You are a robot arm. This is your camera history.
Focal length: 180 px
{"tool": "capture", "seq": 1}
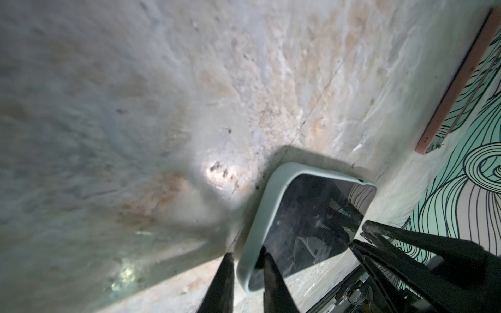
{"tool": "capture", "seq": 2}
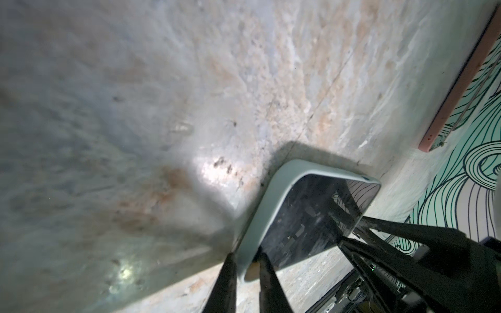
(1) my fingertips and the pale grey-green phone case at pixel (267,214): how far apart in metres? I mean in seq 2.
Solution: Roughly 0.030 m
